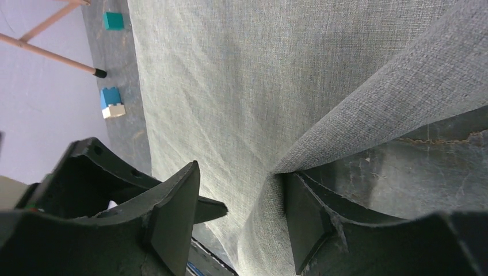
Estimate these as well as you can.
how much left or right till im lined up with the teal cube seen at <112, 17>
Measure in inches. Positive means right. -8.8
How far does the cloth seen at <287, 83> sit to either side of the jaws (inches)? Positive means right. 1.5
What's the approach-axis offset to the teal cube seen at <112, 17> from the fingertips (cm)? 35.0
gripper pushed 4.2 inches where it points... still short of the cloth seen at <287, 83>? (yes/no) No.
